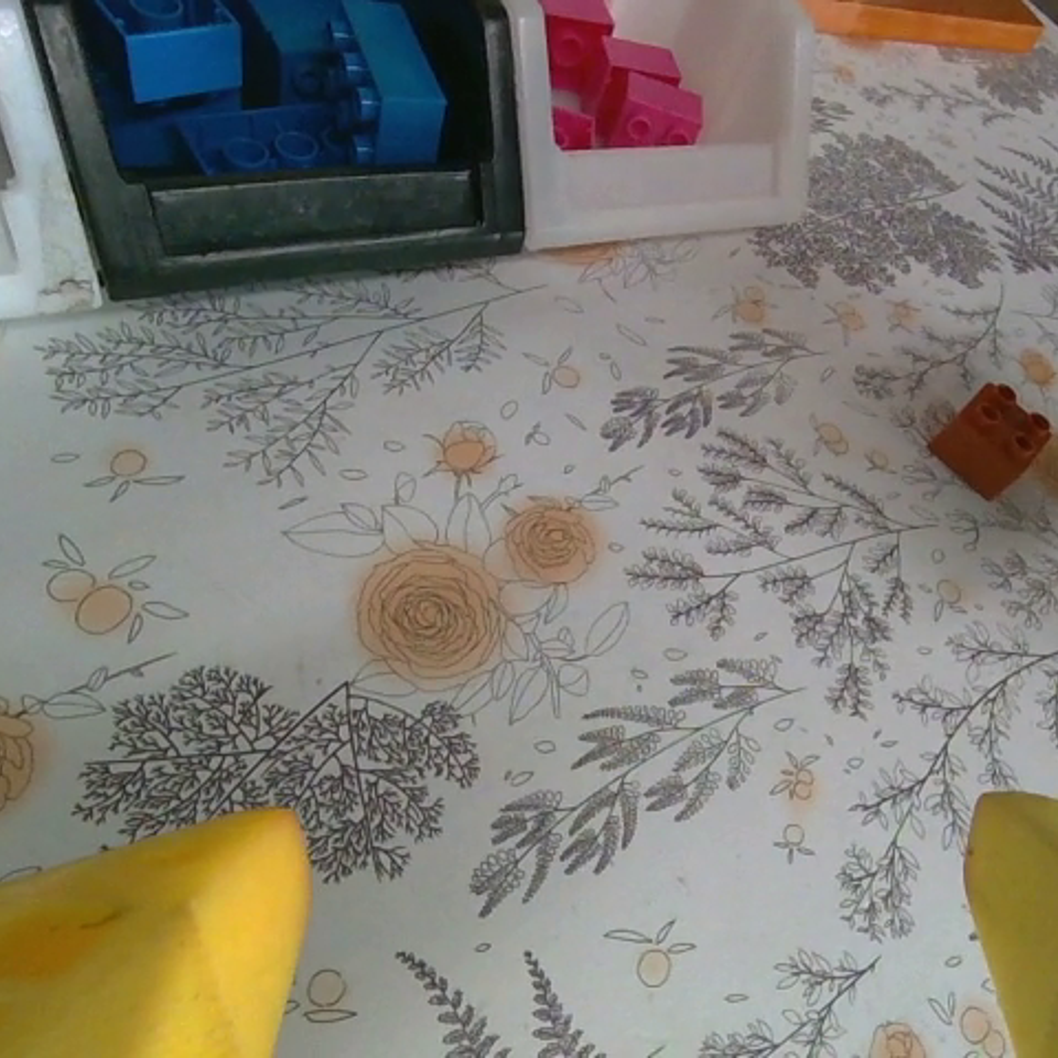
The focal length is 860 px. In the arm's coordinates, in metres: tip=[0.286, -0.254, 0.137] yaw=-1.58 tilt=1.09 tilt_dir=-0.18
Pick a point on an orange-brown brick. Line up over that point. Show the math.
Orange-brown brick: at (992, 441)
Where the gripper would land: (467, 985)
Gap right in the image ≈ 0.171 m
Gap up in the image ≈ 0.180 m
Image right, in the arm's axes = (cos(yaw), sin(yaw)) = (cos(-1.58), sin(-1.58)) = (-0.009, -1.000)
Image up, in the arm's axes = (-sin(yaw), cos(yaw)) = (1.000, -0.009)
Move = gap right * image right + gap up * image up = 0.171 * (-0.009, -1.000) + 0.180 * (1.000, -0.009) = (0.178, -0.173) m
Target = tip + move = (0.286, -0.254) + (0.178, -0.173) = (0.464, -0.427) m
Length of the move = sqrt(0.178^2 + (-0.173)^2) = 0.248 m
Already lined up (within 0.02 m)? 0.248 >= 0.02, so no
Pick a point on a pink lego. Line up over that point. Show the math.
Pink lego: at (660, 115)
Where the gripper would land: (467, 985)
Gap right in the image ≈ 0.038 m
Gap up in the image ≈ 0.293 m
Image right, in the arm's axes = (cos(yaw), sin(yaw)) = (cos(-1.58), sin(-1.58)) = (-0.009, -1.000)
Image up, in the arm's axes = (-sin(yaw), cos(yaw)) = (1.000, -0.009)
Move = gap right * image right + gap up * image up = 0.038 * (-0.009, -1.000) + 0.293 * (1.000, -0.009) = (0.293, -0.041) m
Target = tip + move = (0.286, -0.254) + (0.293, -0.041) = (0.579, -0.295) m
Length of the move = sqrt(0.293^2 + (-0.041)^2) = 0.296 m
Already lined up (within 0.02 m)? 0.296 >= 0.02, so no
